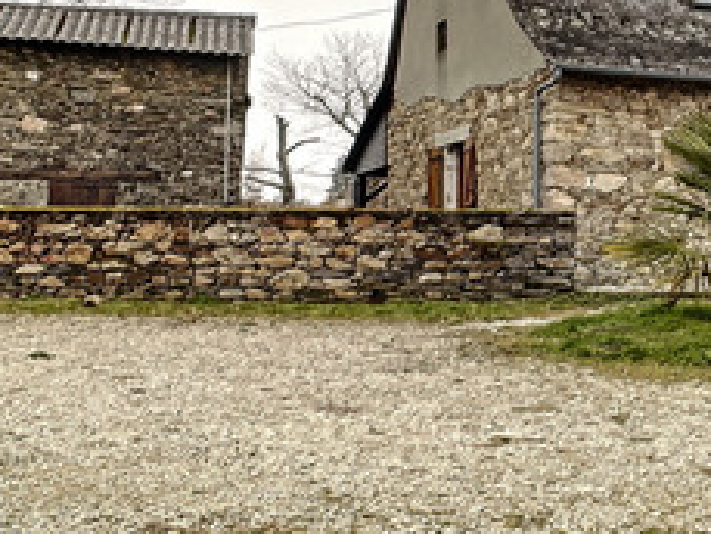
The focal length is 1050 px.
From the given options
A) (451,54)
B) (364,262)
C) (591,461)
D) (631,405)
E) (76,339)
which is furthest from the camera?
(451,54)

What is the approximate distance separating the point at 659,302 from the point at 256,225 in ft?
15.0

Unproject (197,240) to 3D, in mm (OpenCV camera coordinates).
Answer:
(-1636, -297, 12089)

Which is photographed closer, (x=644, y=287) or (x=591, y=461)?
(x=591, y=461)

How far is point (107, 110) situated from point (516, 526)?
14.9m

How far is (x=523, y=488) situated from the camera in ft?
14.2

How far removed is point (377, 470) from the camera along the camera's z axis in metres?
4.78

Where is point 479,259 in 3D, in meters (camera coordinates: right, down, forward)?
(1.47, -0.09, 11.92)

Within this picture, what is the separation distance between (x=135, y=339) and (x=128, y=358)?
1.02 m

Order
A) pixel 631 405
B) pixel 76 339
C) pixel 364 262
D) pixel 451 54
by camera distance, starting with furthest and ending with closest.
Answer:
1. pixel 451 54
2. pixel 364 262
3. pixel 76 339
4. pixel 631 405

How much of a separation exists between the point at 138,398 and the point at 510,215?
615 centimetres

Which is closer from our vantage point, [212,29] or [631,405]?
[631,405]

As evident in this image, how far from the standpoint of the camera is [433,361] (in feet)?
26.7

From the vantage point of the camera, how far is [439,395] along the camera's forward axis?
6.71 meters

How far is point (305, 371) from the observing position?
25.4ft

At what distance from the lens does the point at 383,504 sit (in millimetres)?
4173

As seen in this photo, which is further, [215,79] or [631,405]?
[215,79]

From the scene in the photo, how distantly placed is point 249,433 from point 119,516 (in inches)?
62.7

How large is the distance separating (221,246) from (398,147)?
27.1ft

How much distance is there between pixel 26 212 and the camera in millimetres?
12278

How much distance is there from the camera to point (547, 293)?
11960 mm

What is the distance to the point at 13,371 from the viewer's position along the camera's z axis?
789cm

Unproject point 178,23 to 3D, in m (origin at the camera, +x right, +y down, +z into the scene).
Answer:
(-2.78, -4.07, 18.29)
